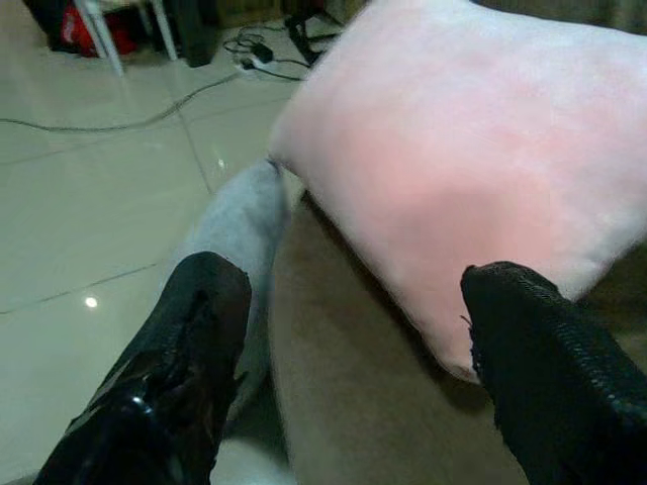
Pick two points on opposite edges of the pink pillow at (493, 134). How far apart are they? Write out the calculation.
True span: about 24.2 cm
Endpoints: (355, 248), (620, 32)
Apparent span = sqrt((620 - 355)^2 + (248 - 32)^2) = 342 px
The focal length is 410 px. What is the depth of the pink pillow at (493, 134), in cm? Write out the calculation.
Depth = focal length * true span / apparent span = 410 * 24.2 / 342 = 29.0 cm
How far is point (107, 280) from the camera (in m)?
0.908
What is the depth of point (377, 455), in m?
0.282
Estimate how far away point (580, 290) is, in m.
0.240
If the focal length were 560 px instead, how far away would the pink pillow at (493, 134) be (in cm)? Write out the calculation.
Depth = focal length * true span / apparent span = 560 * 24.2 / 342 = 39.6 cm
